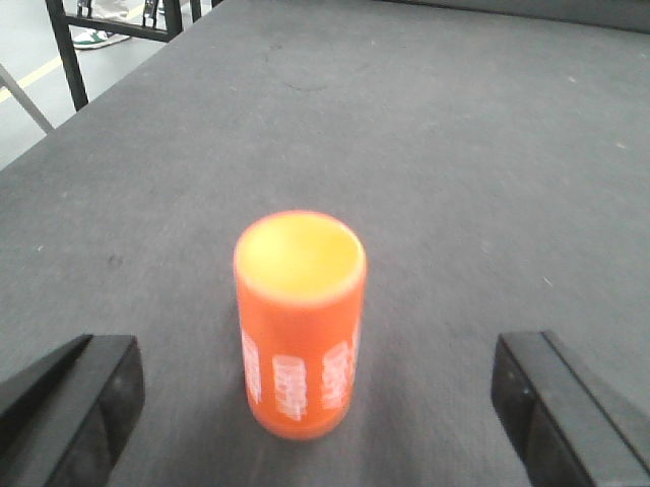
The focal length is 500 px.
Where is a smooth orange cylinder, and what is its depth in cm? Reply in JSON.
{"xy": [301, 266], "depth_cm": 15.8}
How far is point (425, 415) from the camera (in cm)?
20.9
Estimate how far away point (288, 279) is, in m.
0.15
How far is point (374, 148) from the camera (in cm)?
35.9
